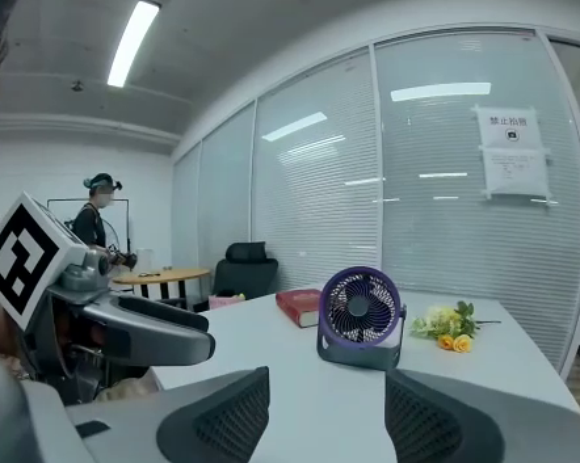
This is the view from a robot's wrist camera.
Which is nearest the camera out of the spot at pixel 471,134 and the flowers located at 450,323? Tell me briefly. -> Looks like the flowers located at 450,323.
What is the distance between the camera and the fan located at 361,312? Tell me briefly. -> It's roughly 12.4 inches from the lens.
Tell me the distance from the viewpoint to the spot at pixel 361,303. Tell me briefly. -> Maybe 12.8 inches.
